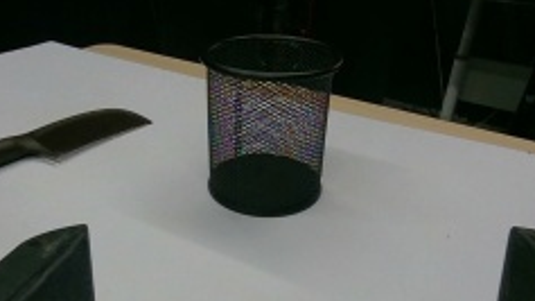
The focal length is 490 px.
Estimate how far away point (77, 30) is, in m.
1.59
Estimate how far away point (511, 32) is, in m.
1.46
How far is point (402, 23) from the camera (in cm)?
178.2
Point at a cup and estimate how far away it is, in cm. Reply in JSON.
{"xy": [274, 157], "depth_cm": 30.9}
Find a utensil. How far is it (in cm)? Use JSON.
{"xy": [71, 134], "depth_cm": 41.6}
